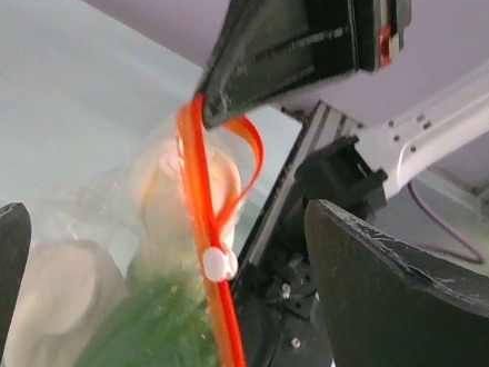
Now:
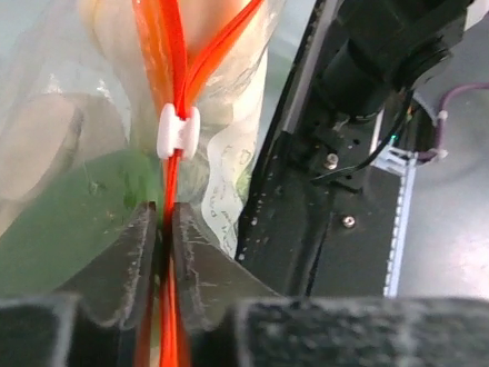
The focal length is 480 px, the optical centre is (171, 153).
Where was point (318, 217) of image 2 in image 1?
[271, 336]
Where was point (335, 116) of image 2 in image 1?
[291, 254]
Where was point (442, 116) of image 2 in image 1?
hidden
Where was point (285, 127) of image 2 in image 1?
[250, 259]
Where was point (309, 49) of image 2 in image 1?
[276, 200]
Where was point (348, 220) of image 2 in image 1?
[295, 342]
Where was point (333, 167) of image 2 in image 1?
[286, 295]
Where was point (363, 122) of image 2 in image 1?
[314, 263]
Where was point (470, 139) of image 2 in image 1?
hidden
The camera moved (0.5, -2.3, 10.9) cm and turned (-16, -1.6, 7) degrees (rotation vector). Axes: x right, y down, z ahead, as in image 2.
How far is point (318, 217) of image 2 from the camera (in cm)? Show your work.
Same point in image 1: (271, 336)
Lens distortion: small
Corrected for the turn = (271, 336) rotated by (16, 1.6, -7) degrees = (291, 182)
Parallax in y = 182 - 217 = -35 px
Pixels from centre = 182 - 153 = 29 px
Depth = (focal length * move down - pixels from centre * move ahead) / parallax = (480 * (-2.3) - 29 * 10.9) / (-35) = (-1104 - 316.1) / (-35) = -1420.1 / (-35) = 40.6 cm
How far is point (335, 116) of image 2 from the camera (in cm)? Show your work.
Same point in image 1: (291, 254)
Lens distortion: small
Corrected for the turn = (291, 254) rotated by (16, 1.6, -7) degrees = (307, 103)
Parallax in x = 307 - 335 = -28 px
Pixels from centre = 307 - 171 = 136 px
Depth = (focal length * move right - pixels from centre * move ahead) / parallax = (480 * 0.5 - 136 * 10.9) / (-28) = (240 - 1482.4) / (-28) = -1242.4 / (-28) = 44.4 cm
